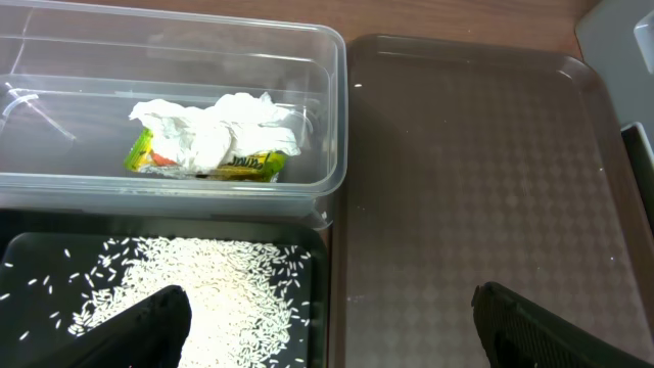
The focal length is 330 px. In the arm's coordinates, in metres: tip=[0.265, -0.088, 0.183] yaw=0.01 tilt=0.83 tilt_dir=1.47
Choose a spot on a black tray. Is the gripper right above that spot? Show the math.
Black tray: pixel (74, 231)
Spot straight below the gripper: (300, 308)
Gap right in the picture ≈ -0.188 m
Gap up in the picture ≈ 0.058 m
Picture right, in the arm's axes = (cos(yaw), sin(yaw)) = (cos(0.01), sin(0.01)) = (1.000, 0.010)
Picture up, in the arm's axes = (-sin(yaw), cos(yaw)) = (-0.010, 1.000)
Move = gap right × picture right + gap up × picture up = -0.188 × (1.000, 0.010) + 0.058 × (-0.010, 1.000) = (-0.189, 0.056) m
Goal = tip + move = (0.265, -0.088) + (-0.189, 0.056) = (0.076, -0.032) m
Length of the move = √((-0.189)² + 0.056²) = 0.197 m
Lined up (within 0.02 m)? 0.197 ≥ 0.02, so no
